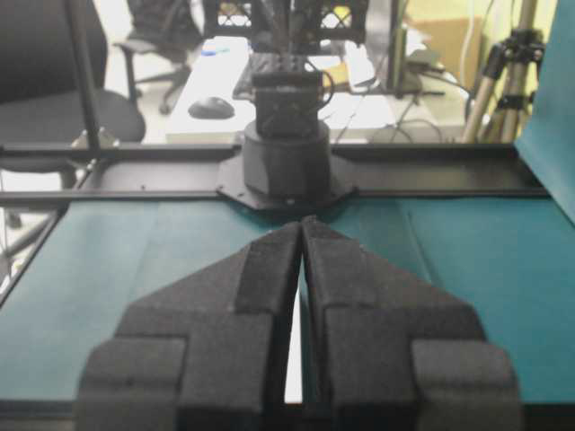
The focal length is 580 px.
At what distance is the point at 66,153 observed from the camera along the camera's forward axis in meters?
0.709

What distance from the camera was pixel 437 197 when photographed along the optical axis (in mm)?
601

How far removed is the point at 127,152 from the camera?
2.312 ft

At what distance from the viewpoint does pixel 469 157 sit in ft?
2.314

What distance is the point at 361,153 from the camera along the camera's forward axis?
70.1 cm
